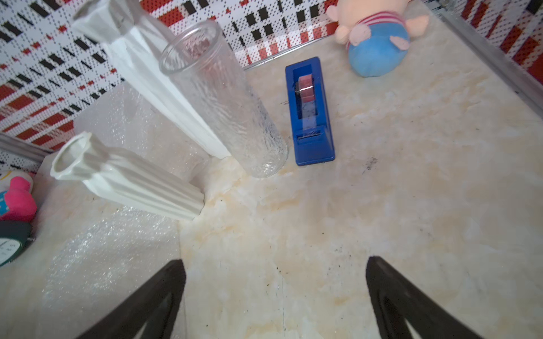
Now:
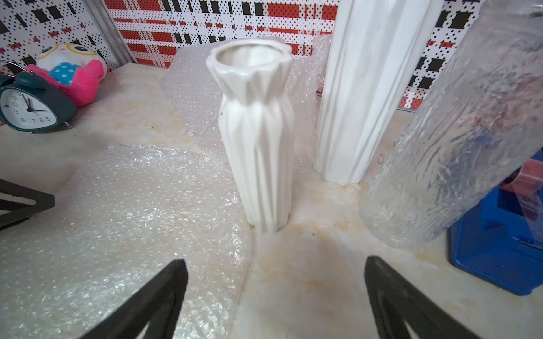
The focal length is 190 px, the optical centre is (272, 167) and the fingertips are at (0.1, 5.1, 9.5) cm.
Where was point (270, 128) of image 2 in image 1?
[114, 178]
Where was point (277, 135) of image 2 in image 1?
[123, 178]
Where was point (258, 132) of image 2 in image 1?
[109, 184]
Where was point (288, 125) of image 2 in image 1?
[126, 168]
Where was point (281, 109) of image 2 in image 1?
[113, 165]
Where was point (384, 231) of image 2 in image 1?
[259, 170]
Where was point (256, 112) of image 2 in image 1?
[98, 177]
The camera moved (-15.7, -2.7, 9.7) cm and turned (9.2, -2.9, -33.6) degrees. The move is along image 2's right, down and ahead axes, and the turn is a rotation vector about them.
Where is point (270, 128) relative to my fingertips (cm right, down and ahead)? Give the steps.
Same point in image 1: (114, 178)
Lens distortion: small
Without the rotation = (114, 178) rotated by (-9.2, 2.9, 33.6) degrees = (142, 123)
Parallax in x = 142 − 270 = -128 px
Pixels from centre = 142 − 272 = -130 px
Depth = (focal length × move right − pixels from centre × move ahead) ÷ parallax = (190 × (-15.7) − (-130) × 9.7) ÷ (-128) = (-2983 − (-1261)) ÷ (-128) = -1722 ÷ (-128) = 13.5 cm
Right of the camera ≈ -0.1 cm
Down from the camera ≈ -2.6 cm
From the fingertips = (right, down, depth) − fingertips = (-0.1, -2.6, 13.5) − (0.1, 5.1, 9.5) = (-0.2, -7.7, 4.0) cm
Between the fingers? no
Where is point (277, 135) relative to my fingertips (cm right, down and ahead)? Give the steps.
Same point in image 1: (123, 178)
Lens distortion: small
Without the rotation = (123, 178) rotated by (-9.2, 2.9, 33.6) degrees = (149, 128)
Parallax in x = 149 − 277 = -128 px
Pixels from centre = 149 − 272 = -123 px
Depth = (focal length × move right − pixels from centre × move ahead) ÷ parallax = (190 × (-15.7) − (-123) × 9.7) ÷ (-128) = (-2983 − (-1193.1)) ÷ (-128) = -1789.9 ÷ (-128) = 14.0 cm
Right of the camera ≈ 0.3 cm
Down from the camera ≈ -2.2 cm
From the fingertips = (right, down, depth) − fingertips = (0.3, -2.2, 14.0) − (0.1, 5.1, 9.5) = (0.2, -7.3, 4.5) cm
Between the fingers? no
